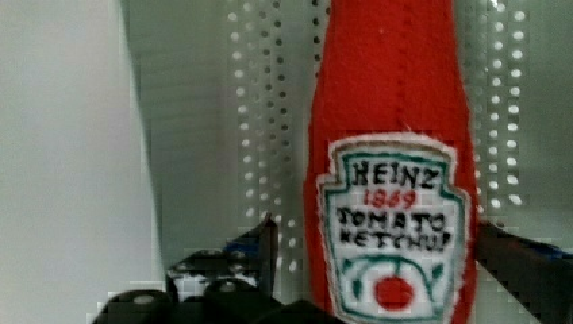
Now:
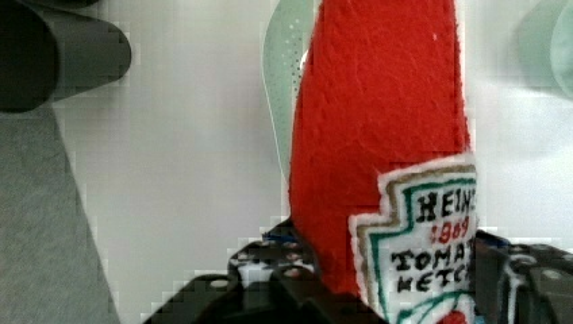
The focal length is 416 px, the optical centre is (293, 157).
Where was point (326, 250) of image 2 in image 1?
moved
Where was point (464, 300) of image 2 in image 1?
moved
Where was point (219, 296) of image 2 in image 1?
on the gripper
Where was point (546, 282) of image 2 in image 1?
on the gripper
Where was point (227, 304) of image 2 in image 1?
on the gripper
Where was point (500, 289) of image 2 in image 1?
on the gripper
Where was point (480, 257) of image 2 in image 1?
on the gripper
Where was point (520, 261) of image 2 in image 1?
on the gripper
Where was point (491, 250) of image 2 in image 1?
on the gripper
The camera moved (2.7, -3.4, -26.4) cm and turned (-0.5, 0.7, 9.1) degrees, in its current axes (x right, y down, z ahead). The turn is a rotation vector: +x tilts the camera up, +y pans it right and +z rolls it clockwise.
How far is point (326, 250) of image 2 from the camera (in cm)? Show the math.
Match in image 1: it moved, so can't triangulate
Depth by eye: about 12.5 cm
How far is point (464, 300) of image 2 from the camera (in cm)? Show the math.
Match in image 1: it moved, so can't triangulate
Depth by eye: about 13.1 cm
